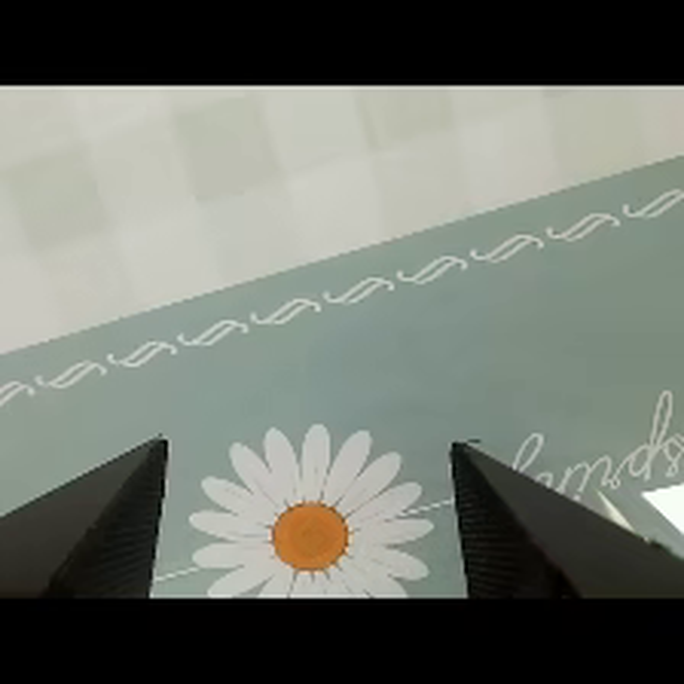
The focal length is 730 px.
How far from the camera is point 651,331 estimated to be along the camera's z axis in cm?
34.4

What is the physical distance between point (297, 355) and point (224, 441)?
0.05 meters

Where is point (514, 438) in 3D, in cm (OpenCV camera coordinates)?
(9.4, 4.1, 35.4)

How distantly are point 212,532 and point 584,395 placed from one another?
0.19 m

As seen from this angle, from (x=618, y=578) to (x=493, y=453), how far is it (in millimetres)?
286

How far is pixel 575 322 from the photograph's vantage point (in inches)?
13.46

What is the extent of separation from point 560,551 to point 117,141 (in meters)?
0.29

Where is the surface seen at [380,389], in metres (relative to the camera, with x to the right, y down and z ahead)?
(0.029, 0.017, 0.346)

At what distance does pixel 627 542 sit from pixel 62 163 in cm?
29.7

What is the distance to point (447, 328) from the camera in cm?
34.0

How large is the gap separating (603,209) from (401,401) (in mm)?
126

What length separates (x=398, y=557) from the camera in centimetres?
36.6

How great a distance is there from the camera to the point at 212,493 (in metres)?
0.35

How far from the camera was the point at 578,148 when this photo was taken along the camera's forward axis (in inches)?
12.73

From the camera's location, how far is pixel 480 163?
0.32m

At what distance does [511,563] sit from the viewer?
0.09m

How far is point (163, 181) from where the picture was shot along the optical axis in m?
0.32

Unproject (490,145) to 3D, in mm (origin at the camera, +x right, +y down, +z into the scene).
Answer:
(75, -92, 322)
